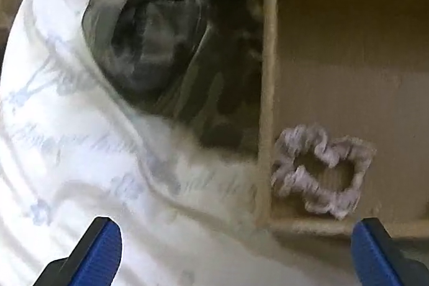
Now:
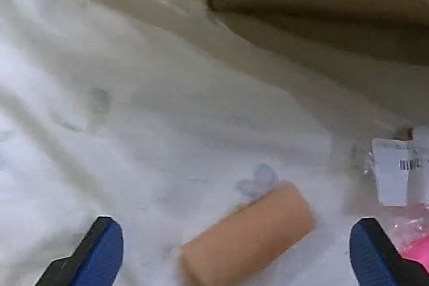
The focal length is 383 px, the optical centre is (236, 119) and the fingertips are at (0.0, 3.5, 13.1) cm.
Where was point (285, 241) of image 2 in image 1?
out of view
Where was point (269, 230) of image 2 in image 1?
out of view
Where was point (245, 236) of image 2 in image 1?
out of view
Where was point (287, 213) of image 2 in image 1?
out of view
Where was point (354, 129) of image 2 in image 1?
out of view
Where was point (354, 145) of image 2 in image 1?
out of view
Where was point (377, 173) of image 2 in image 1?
out of view
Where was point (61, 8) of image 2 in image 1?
[160, 218]
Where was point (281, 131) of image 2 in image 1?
out of view
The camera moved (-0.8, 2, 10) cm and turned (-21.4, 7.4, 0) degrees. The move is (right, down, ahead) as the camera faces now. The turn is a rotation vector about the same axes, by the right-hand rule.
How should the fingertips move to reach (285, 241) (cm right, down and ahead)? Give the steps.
Match in image 1: out of view, so can't triangulate
Depth ≈ 14.0 cm
Right of the camera ≈ 1.9 cm
Down from the camera ≈ 4.6 cm
Offset = (right, down, depth) - fingertips = (1.9, 4.6, 14.0) - (0.0, 3.5, 13.1) = (1.9, 1.1, 0.9) cm
Between the fingers? maybe
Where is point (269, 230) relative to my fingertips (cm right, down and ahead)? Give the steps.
Match in image 1: out of view, so can't triangulate
Depth ≈ 13.9 cm
Right of the camera ≈ 1.3 cm
Down from the camera ≈ 4.2 cm
Offset = (right, down, depth) - fingertips = (1.3, 4.2, 13.9) - (0.0, 3.5, 13.1) = (1.3, 0.7, 0.8) cm
Between the fingers? maybe
